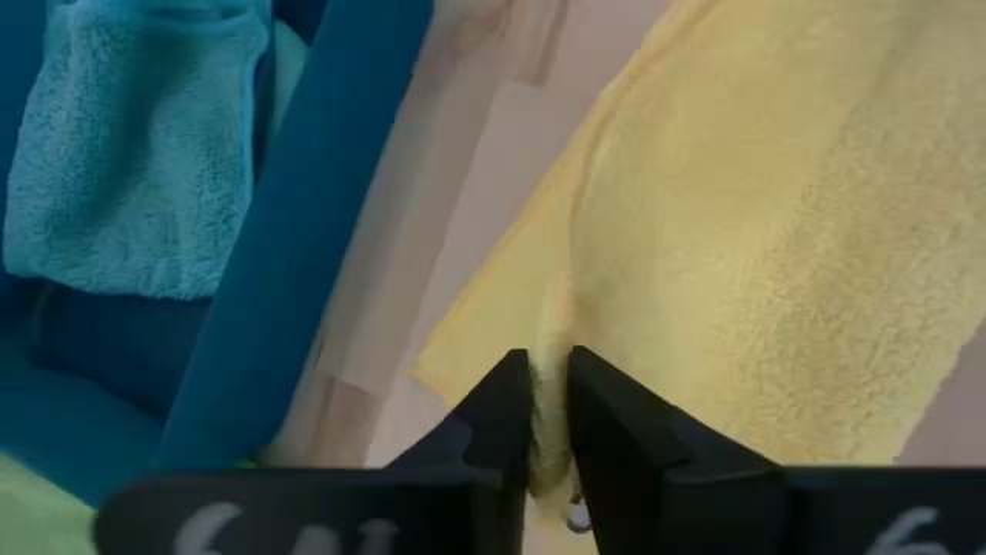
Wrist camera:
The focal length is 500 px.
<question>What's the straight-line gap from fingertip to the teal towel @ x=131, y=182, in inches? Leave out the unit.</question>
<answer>9</answer>
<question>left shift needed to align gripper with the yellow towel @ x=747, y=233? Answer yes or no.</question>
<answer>no</answer>
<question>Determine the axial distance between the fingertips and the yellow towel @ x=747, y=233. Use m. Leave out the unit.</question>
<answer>0.07</answer>
